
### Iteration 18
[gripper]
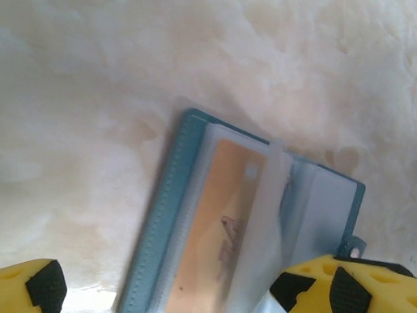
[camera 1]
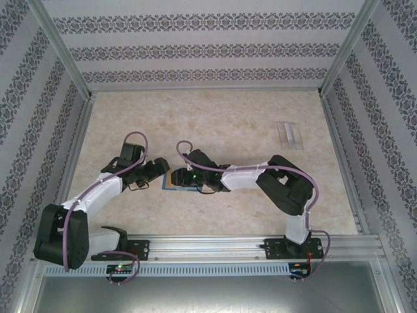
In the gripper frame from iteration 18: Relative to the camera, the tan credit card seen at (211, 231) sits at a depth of 0.152m.
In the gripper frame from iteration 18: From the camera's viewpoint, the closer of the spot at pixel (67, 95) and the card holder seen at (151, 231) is the spot at pixel (67, 95).

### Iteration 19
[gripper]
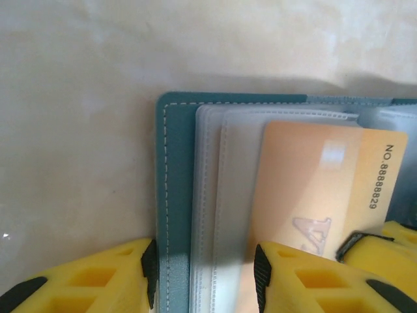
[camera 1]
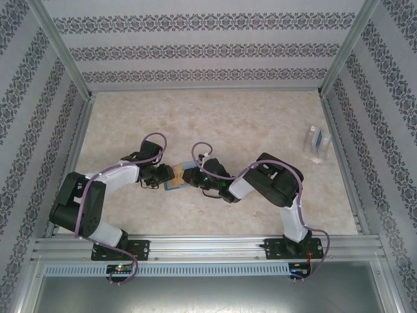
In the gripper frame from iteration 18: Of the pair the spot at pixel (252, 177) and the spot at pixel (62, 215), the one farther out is the spot at pixel (252, 177).
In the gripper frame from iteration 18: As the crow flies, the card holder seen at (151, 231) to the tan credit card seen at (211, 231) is 0.029m.
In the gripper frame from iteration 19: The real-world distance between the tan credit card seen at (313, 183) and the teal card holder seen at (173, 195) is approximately 0.048m.
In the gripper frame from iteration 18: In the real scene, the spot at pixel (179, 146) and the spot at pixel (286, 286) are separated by 0.088m, point to point.
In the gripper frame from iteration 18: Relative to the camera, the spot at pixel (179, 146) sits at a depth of 0.146m.
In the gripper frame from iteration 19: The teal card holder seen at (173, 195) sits 0.083m from the camera.
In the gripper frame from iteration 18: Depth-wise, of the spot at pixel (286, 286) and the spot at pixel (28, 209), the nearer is the spot at pixel (28, 209).
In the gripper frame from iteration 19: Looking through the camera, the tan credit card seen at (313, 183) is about 0.088m away.
